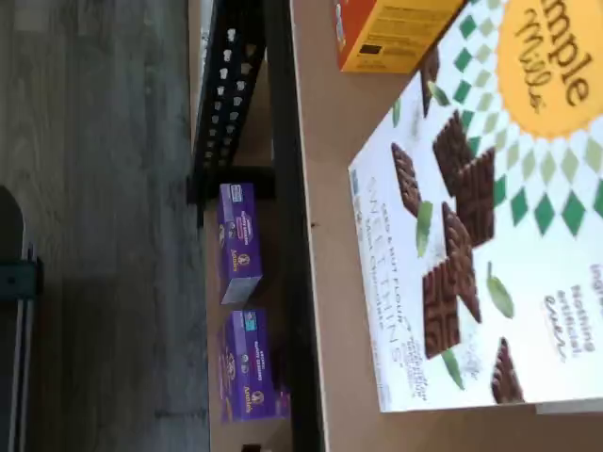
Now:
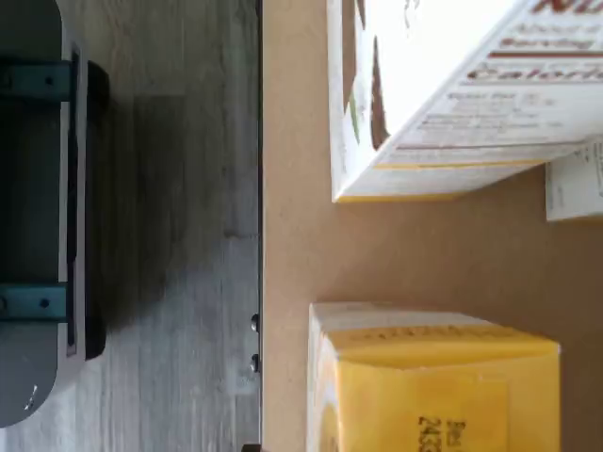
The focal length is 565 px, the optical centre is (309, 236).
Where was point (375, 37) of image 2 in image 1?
[503, 337]
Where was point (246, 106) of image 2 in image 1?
[177, 284]
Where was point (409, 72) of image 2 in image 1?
[564, 379]
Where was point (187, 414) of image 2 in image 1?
out of view
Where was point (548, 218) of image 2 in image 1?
[539, 413]
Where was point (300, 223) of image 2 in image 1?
[357, 433]
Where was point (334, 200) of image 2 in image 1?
[385, 411]
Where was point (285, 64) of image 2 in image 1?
[333, 301]
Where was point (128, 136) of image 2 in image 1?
[55, 318]
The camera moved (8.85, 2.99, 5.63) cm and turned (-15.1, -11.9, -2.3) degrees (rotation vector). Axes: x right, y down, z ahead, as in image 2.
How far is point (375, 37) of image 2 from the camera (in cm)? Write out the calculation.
Same point in image 1: (503, 337)
Lens distortion: small
Corrected for the turn = (503, 337) rotated by (15.1, 11.9, 2.3) degrees = (641, 200)
Shift in x = 641 - 375 = 266 px
Pixels from centre = 641 - 309 = 332 px
Depth = (focal length × move right - pixels from centre × move ahead) / shift = (565 × 8.85 - 332 × 5.63) / 266 = (5000.25 - 1869.16) / 266 = 3131.09 / 266 = 11.8 cm
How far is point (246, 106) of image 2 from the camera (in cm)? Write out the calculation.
Same point in image 1: (177, 284)
Lens distortion: small
Corrected for the turn = (177, 284) rotated by (15.1, 11.9, 2.3) degrees = (298, 131)
Shift in x = 298 - 246 = 52 px
Pixels from centre = 298 - 309 = -11 px
Depth = (focal length × move right - pixels from centre × move ahead) / shift = (565 × 8.85 - (-11) × 5.63) / 52 = (5000.25 - (-61.93)) / 52 = 5062.18 / 52 = 97.3 cm
